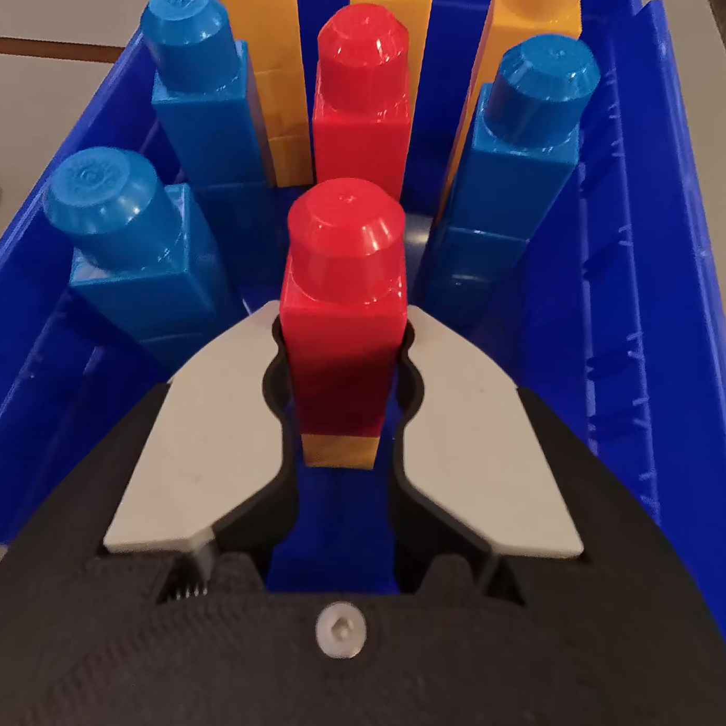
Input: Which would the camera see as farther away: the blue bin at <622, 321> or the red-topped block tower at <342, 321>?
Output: The blue bin is deeper.
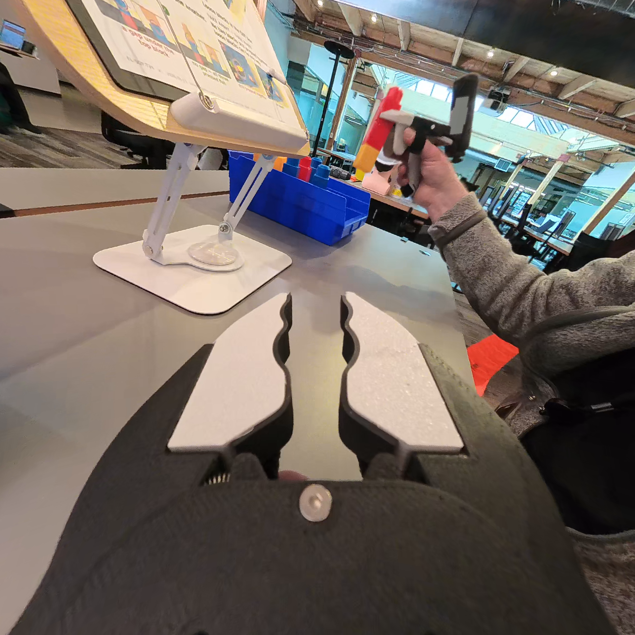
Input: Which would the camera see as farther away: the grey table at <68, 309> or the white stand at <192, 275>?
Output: The white stand is deeper.
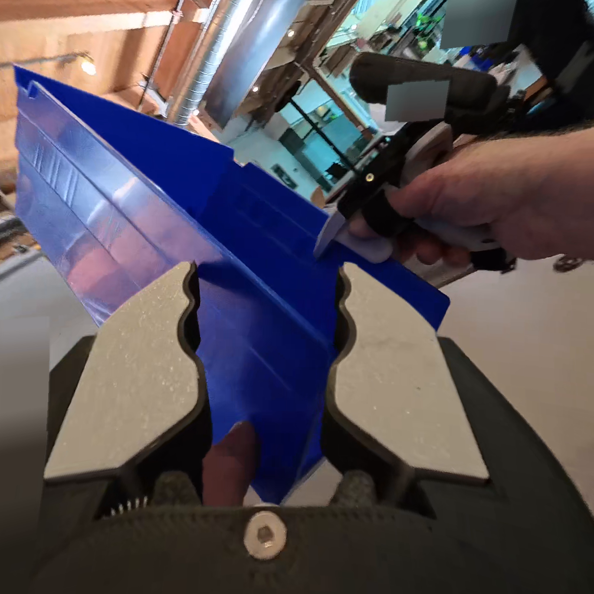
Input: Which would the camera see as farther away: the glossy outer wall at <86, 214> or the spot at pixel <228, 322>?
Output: The glossy outer wall at <86, 214> is deeper.
